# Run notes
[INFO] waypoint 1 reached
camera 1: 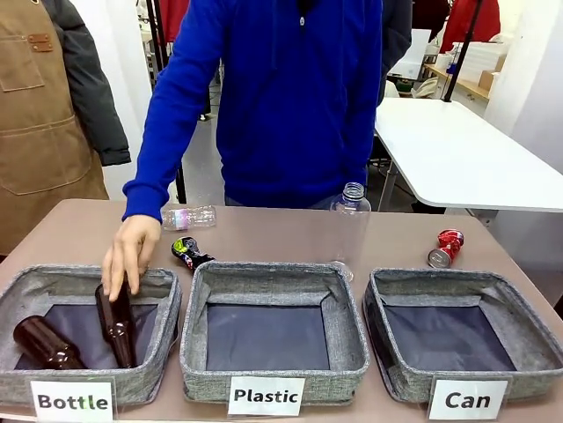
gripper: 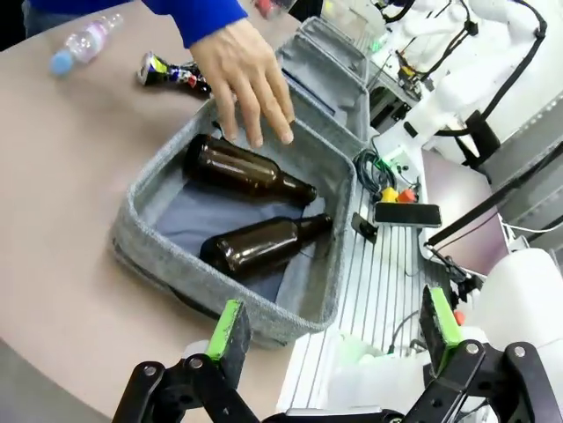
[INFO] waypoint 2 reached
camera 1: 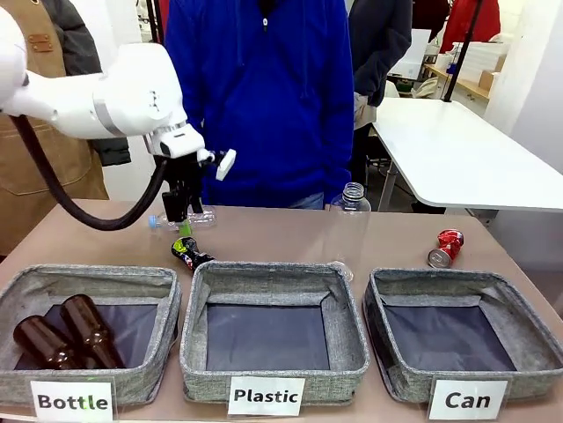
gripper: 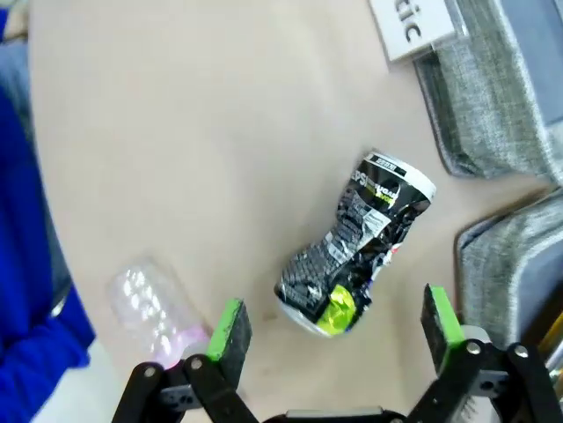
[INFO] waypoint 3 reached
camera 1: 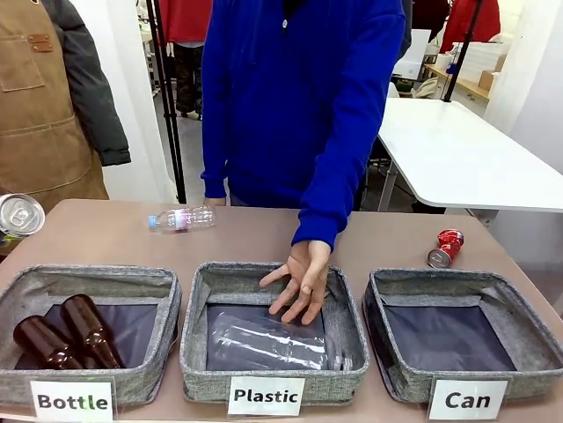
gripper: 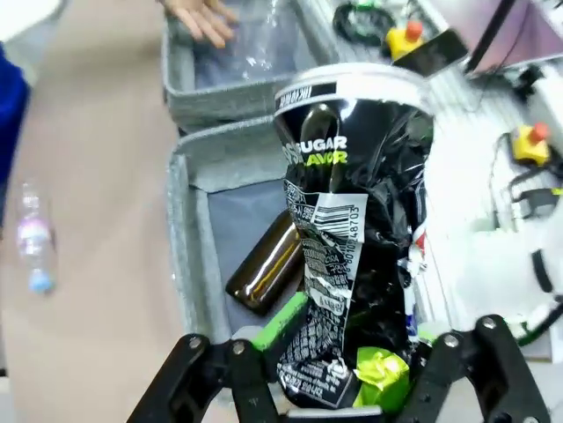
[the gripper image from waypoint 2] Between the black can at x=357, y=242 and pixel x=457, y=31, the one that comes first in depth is pixel x=457, y=31.
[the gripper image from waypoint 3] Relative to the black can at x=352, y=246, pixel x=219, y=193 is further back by 296 mm.
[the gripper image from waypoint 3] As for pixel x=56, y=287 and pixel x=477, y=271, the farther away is pixel x=477, y=271.
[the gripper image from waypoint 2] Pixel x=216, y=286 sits 260 mm from the camera.
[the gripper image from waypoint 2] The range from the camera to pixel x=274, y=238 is 250 mm.
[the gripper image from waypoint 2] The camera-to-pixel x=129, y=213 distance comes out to 253 mm.
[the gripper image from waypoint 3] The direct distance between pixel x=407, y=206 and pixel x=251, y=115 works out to 320 mm.
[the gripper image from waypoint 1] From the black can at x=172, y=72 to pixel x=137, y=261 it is 306 mm.
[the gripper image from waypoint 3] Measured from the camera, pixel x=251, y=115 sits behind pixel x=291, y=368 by 271 mm.
